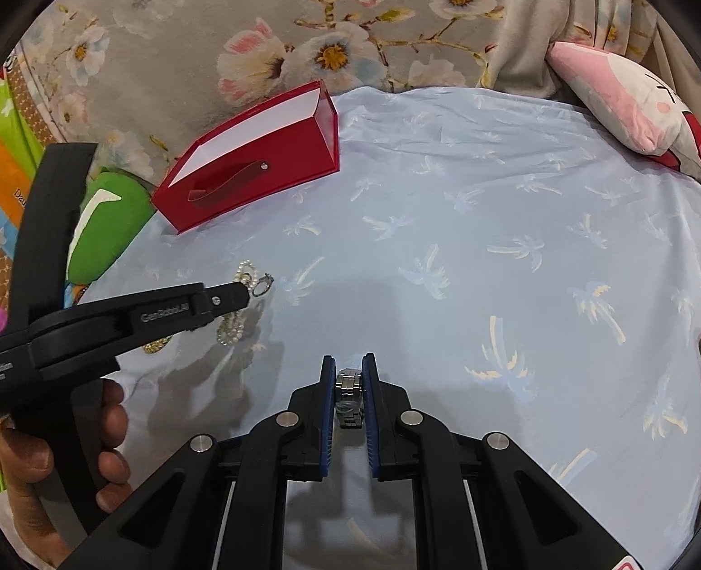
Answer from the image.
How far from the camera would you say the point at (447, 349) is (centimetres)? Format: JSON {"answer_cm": 15.8}
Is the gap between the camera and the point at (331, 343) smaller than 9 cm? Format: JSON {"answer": false}
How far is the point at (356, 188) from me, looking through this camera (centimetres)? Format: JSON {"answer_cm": 33.4}
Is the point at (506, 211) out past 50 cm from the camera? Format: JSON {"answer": false}
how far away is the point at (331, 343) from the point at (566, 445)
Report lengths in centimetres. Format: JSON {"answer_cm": 16.0}
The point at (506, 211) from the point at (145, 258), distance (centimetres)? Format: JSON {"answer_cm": 57.8}
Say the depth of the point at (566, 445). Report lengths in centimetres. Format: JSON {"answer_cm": 9.4}
